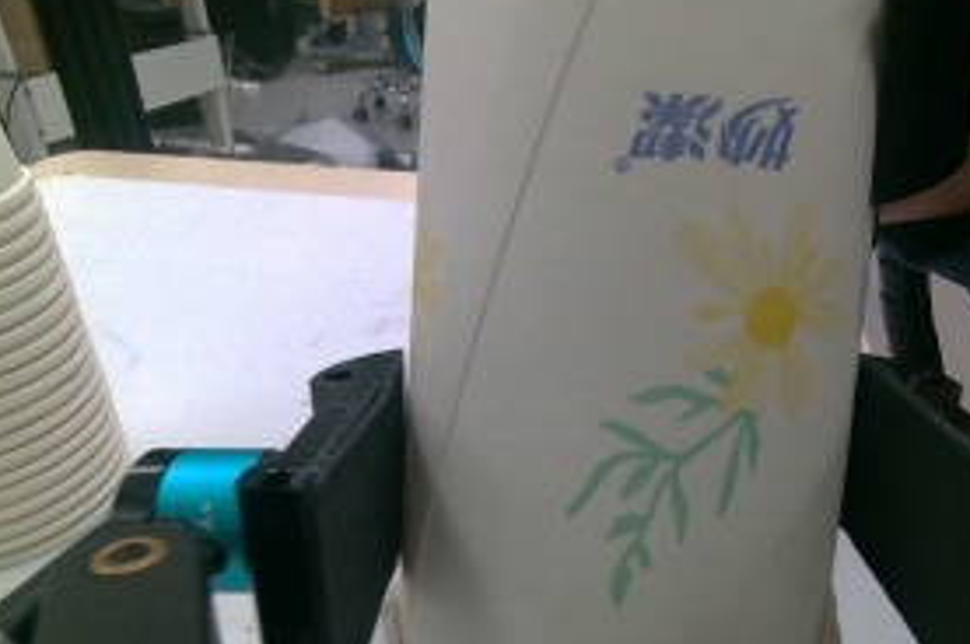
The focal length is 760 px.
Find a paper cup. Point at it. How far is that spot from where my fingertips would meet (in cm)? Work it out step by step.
Where the fingertips would meet: at (621, 449), depth ~ 11.4 cm
Paper cup: at (646, 173), depth ~ 7.3 cm
Forward = object depth - fingertip depth = 7.3 - 11.4 = -4.1 cm
Right of the fingertips ~ -0.1 cm
Down from the fingertips ~ -2.9 cm
Distance = sqrt(forward**2 + right**2 + down**2) = sqrt((-4.1)**2 + (-0.1)**2 + (-2.9)**2) = 5.0 cm
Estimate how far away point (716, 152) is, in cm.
7.2
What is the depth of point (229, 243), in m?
0.428
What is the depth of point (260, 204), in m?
0.485
